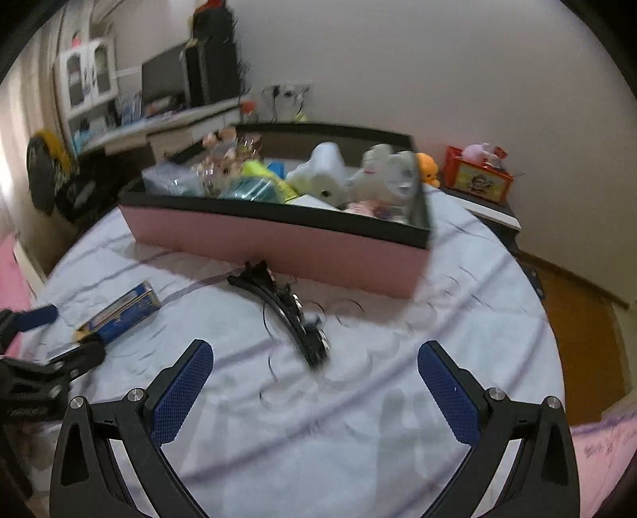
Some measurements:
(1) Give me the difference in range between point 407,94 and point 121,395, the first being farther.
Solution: 31.3 inches.
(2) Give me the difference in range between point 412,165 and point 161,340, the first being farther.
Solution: 1.8 inches.
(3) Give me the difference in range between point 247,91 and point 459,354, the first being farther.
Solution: 38.1 inches.
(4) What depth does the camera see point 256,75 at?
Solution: 40.4 inches.
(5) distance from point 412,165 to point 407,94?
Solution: 44.2 inches.
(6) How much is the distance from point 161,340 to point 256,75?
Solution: 58.0 inches.
